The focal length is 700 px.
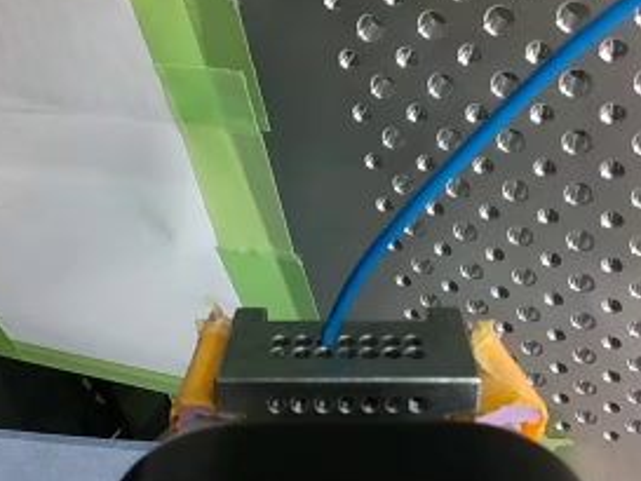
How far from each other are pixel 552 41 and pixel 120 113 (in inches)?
7.07

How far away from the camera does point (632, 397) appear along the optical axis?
0.285 m

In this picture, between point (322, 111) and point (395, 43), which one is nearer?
point (395, 43)

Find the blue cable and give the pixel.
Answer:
[491, 123]

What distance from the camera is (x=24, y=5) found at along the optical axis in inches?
11.17

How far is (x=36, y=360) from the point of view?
534 millimetres

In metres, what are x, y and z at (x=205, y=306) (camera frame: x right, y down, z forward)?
(-0.060, 0.035, 0.371)

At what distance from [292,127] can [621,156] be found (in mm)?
113

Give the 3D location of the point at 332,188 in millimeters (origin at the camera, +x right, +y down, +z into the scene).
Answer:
(5, -20, 274)

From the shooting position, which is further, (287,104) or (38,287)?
(38,287)

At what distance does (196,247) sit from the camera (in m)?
0.338

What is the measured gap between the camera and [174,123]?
0.941ft

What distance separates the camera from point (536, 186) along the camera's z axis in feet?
0.766

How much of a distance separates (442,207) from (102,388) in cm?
76.6

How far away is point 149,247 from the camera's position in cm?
35.6

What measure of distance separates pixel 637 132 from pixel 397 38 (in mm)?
76

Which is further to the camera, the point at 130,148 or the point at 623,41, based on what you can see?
the point at 130,148

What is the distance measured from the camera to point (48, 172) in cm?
35.9
